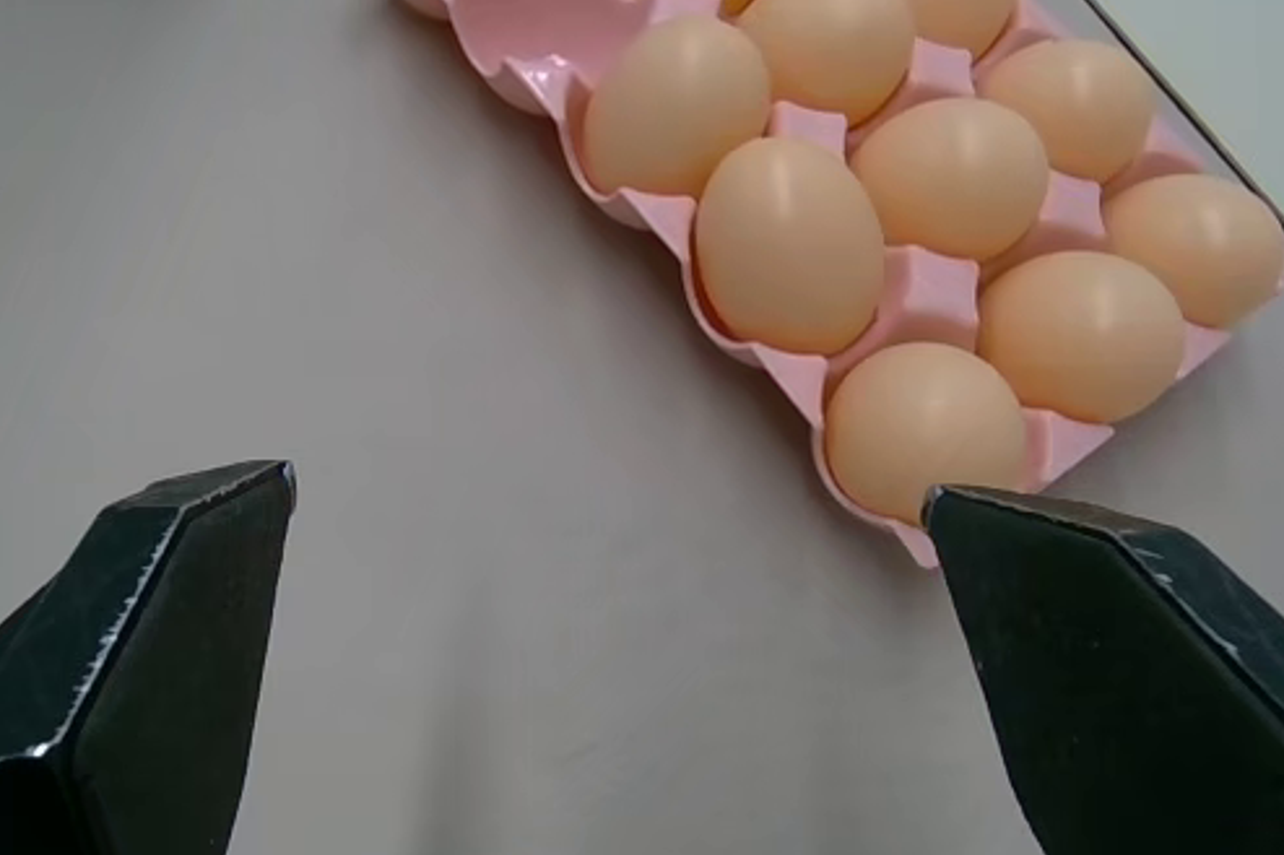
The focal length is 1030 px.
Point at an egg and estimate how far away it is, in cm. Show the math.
Location: (921, 417)
Opposite edges: (826, 463), (1015, 396)
Span in pixels = √((1015 − 826)² + (463 − 396)²) = 201 px
True span ≈ 3.9 cm
Distance from the camera = focal length × true span / span in pixels = 1030 × 3.9 / 201 = 20.0 cm
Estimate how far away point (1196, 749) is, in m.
0.07
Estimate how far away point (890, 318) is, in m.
0.22
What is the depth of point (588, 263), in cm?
25.2
